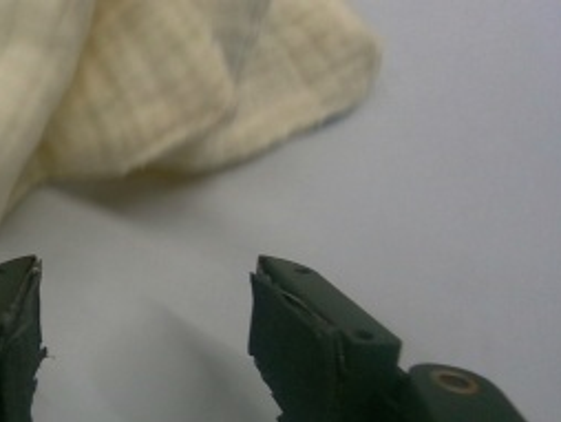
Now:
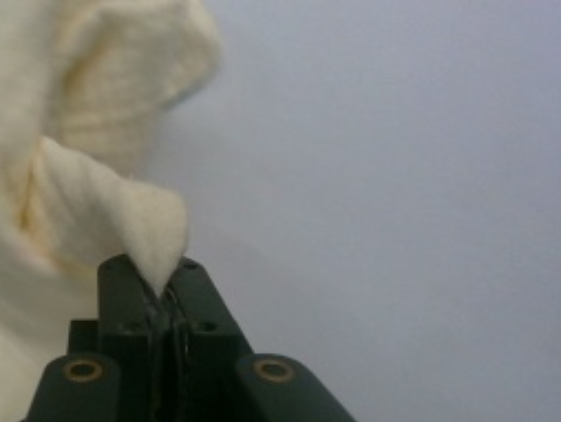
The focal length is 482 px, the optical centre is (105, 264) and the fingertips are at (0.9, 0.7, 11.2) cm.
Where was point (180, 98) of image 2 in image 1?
[326, 121]
